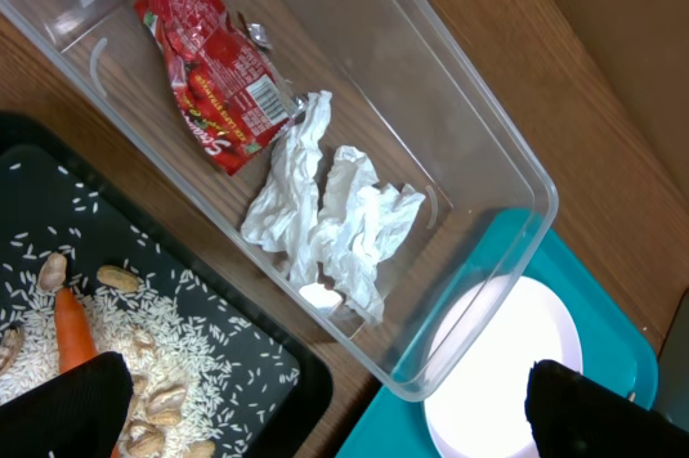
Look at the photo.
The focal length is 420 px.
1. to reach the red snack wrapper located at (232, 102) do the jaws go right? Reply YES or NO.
NO
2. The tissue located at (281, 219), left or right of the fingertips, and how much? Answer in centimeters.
left: 3.4 centimeters
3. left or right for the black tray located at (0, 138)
left
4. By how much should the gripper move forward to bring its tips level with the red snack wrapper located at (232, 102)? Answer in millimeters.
218 millimeters
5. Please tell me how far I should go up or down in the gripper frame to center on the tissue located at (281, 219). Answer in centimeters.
down: 5.3 centimeters
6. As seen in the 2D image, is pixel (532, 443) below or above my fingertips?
below
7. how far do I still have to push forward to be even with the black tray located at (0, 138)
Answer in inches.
6.9 inches
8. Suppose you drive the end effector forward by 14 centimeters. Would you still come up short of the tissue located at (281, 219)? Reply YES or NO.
YES
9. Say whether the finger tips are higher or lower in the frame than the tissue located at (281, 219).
lower
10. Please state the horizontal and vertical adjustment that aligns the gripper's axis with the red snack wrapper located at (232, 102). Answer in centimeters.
left: 6.5 centimeters, then up: 2.5 centimeters
